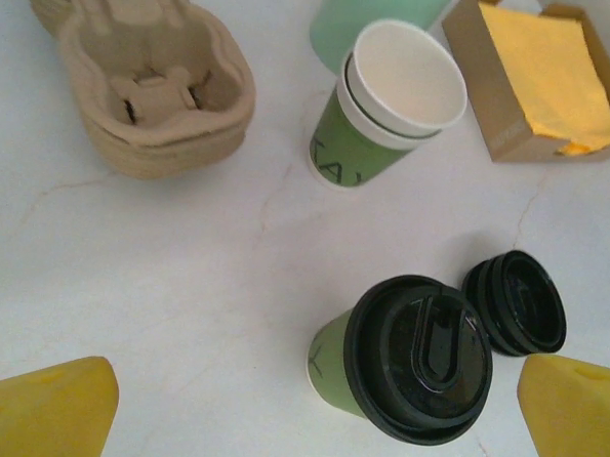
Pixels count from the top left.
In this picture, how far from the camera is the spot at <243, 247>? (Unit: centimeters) 32.0
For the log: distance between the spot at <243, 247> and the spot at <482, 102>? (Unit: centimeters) 33.3
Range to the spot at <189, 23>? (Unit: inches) 10.7
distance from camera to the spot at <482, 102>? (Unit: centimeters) 46.2
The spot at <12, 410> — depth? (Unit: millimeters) 69
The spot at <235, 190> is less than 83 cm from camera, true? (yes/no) Yes
